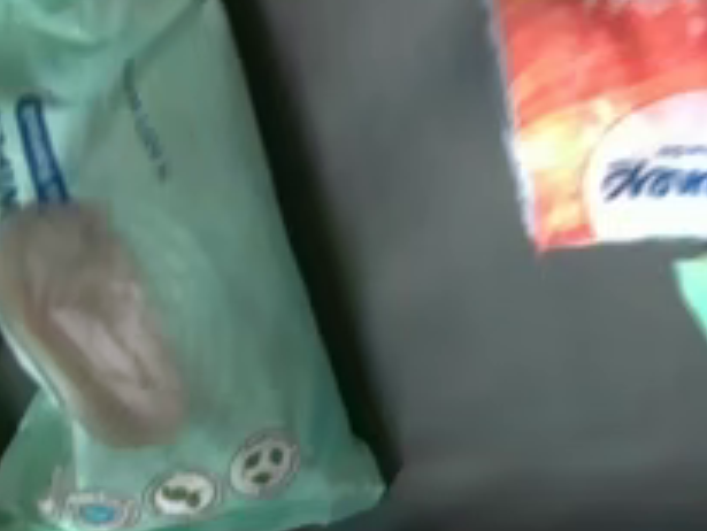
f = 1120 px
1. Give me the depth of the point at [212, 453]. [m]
roughly 0.197 metres
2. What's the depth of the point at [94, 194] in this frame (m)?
roughly 0.181 metres
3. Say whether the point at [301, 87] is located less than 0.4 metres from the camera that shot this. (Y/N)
Y
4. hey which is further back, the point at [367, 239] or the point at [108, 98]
the point at [367, 239]
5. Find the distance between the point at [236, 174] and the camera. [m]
roughly 0.193 metres
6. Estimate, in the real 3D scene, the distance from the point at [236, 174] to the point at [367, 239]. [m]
roughly 0.031 metres
